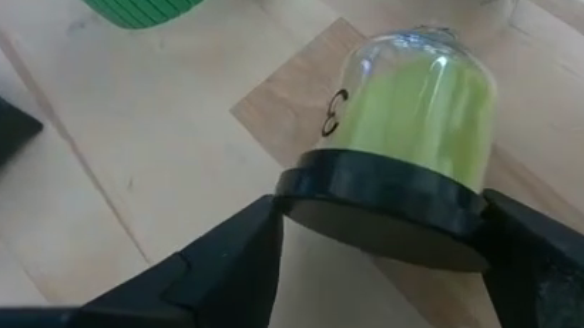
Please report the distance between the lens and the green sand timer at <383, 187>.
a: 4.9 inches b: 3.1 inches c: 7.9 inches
b
